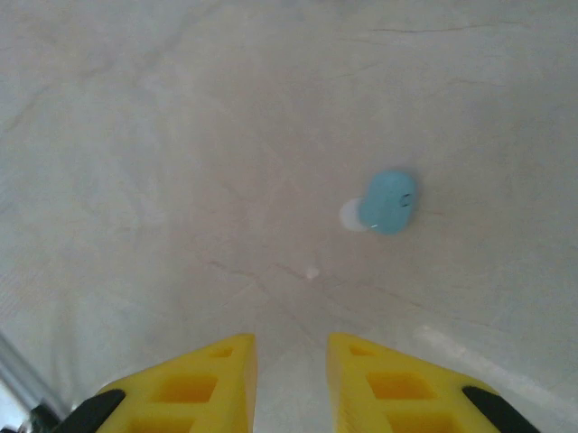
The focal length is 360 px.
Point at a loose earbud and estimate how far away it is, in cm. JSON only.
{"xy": [388, 200], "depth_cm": 11.4}
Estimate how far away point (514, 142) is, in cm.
10.2
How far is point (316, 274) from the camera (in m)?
0.15
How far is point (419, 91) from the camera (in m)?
0.11
